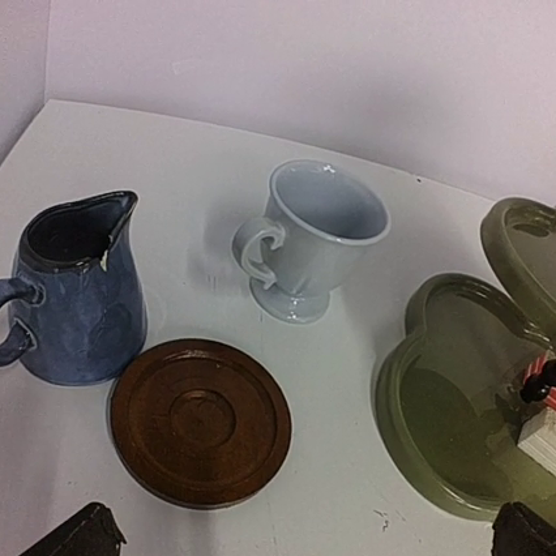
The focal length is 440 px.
If you walked around to the far side and faced the camera, would the dark blue mug seen at (73, 296) be on your left or right relative to the pale mug seen at (316, 240)?
right
To swap the dark blue mug seen at (73, 296) and the pale mug seen at (316, 240), which way should someone at the camera slide the dark blue mug seen at (73, 296), left or right?
right
